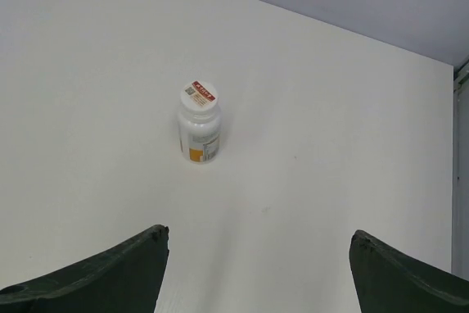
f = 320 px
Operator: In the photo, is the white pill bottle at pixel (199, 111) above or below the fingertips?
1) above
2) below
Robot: 1
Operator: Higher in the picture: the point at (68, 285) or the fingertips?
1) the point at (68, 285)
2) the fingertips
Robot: 2
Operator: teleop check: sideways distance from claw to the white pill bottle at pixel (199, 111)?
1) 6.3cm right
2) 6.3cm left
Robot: 2
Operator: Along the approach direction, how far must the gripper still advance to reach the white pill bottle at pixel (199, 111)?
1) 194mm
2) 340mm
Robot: 1
